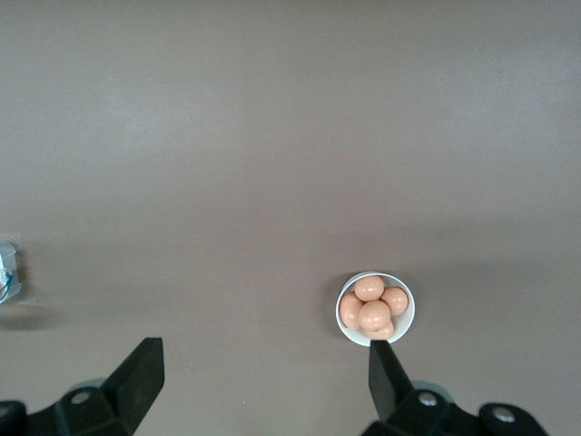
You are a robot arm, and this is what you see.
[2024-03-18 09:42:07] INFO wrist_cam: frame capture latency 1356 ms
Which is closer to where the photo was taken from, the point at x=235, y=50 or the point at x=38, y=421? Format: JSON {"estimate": "point at x=38, y=421"}
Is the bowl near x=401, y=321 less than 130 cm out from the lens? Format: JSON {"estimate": true}
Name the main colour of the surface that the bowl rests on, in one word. grey
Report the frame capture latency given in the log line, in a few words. 1356 ms
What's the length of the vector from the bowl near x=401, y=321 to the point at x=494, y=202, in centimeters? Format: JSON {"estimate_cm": 23.2}
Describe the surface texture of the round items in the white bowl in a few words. smooth and slightly shiny
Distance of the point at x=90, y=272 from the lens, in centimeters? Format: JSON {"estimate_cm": 57.2}
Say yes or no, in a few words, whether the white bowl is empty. No, it isn't empty.
